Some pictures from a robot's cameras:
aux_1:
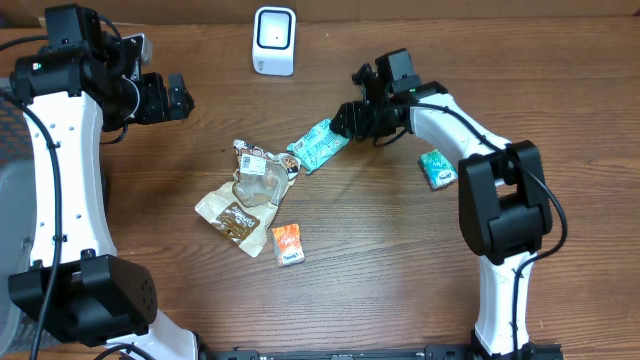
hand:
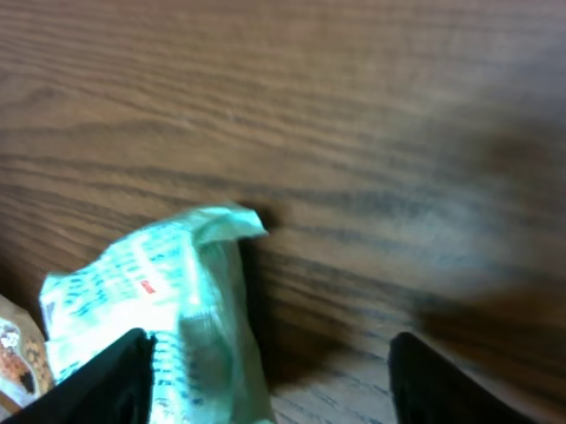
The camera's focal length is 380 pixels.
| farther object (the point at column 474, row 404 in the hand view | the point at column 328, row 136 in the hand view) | point at column 328, row 136 in the hand view |
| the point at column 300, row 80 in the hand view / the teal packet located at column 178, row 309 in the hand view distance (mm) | 78 |
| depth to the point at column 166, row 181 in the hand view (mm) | 152 |
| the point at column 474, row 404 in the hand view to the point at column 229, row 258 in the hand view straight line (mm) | 71 |
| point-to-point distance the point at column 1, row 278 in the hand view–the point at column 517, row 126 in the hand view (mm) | 264 |
